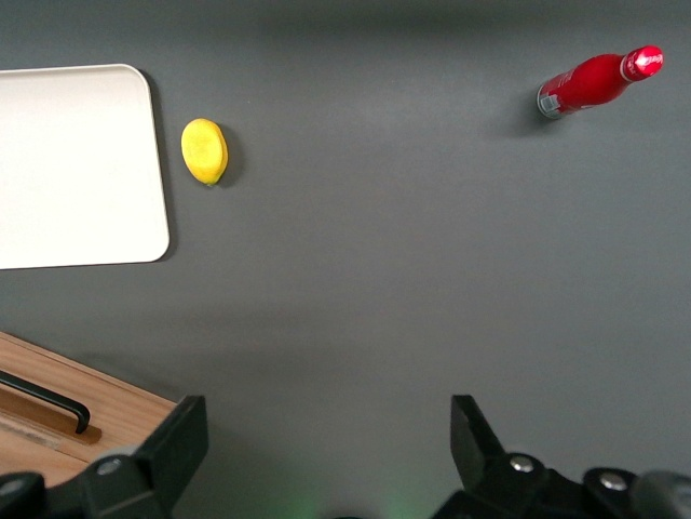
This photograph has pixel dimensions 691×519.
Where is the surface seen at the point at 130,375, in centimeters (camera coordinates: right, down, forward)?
(-34.5, 18.1, 64.6)

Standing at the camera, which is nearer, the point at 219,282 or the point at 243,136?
the point at 243,136

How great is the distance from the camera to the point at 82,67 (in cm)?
56.1

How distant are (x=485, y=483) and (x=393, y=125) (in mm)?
544

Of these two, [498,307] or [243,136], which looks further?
[498,307]

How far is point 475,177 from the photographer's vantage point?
59.1cm

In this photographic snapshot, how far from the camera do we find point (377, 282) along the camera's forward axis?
619 mm

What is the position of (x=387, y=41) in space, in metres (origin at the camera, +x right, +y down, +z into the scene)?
(0.049, -0.294, 0.559)

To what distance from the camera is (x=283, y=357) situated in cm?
64.1

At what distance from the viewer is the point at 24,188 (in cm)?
59.3

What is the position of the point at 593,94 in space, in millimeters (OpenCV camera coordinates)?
(258, -175, 437)

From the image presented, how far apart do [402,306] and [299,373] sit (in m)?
0.190

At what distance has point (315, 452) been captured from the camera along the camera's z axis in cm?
67.1

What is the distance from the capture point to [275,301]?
624 mm

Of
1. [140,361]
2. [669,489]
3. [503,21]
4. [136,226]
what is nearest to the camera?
[669,489]

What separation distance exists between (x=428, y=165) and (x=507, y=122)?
0.125m

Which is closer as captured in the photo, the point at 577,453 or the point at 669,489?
the point at 669,489

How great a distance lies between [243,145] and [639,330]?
0.654m

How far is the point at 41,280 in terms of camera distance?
0.618 m

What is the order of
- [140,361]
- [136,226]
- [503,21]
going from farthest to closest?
1. [140,361]
2. [136,226]
3. [503,21]

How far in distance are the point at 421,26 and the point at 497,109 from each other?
0.152 metres

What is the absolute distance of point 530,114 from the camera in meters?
0.575

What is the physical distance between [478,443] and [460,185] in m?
0.525
